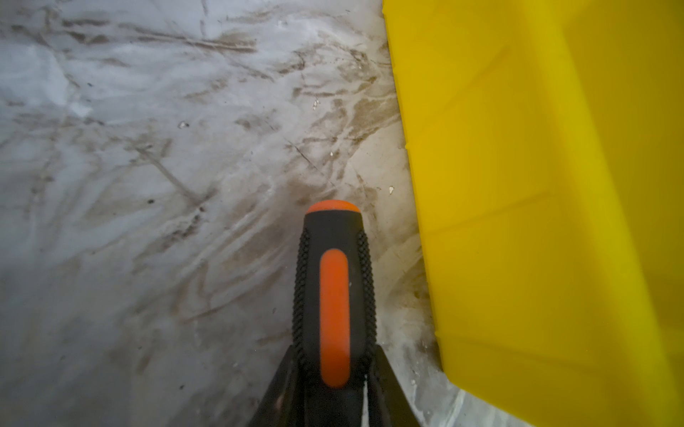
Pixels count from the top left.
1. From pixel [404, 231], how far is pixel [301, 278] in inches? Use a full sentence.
Measured point to point, pixel [404, 231] and pixel [301, 278] are 2.6 inches apart.
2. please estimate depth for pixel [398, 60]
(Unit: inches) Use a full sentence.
The image puts pixel [398, 60] at a depth of 5.5 inches.
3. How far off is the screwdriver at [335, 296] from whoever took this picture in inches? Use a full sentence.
The depth of the screwdriver at [335, 296] is 3.1 inches.
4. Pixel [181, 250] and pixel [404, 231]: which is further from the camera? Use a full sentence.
Of the pair pixel [181, 250] and pixel [404, 231], the one farther out is pixel [404, 231].
